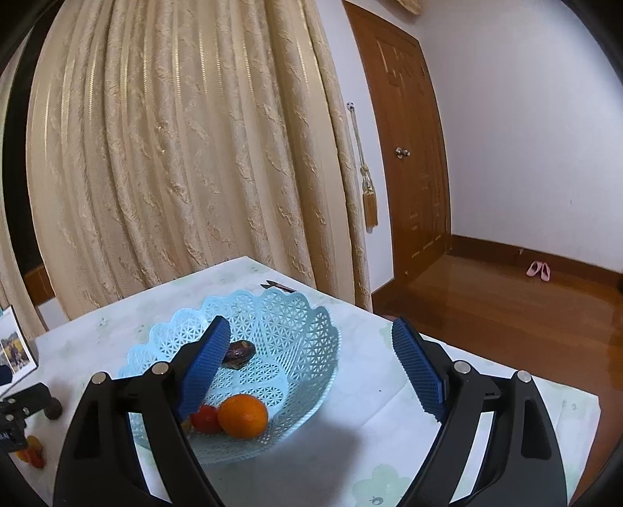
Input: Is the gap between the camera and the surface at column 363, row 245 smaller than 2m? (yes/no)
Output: yes
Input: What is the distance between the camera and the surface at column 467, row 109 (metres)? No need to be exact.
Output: 1.5
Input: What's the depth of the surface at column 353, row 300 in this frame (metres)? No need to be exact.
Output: 1.1
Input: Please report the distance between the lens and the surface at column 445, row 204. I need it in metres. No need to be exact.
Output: 1.9
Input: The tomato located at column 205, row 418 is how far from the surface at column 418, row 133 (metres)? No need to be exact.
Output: 1.9
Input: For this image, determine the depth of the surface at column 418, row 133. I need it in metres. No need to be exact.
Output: 1.5
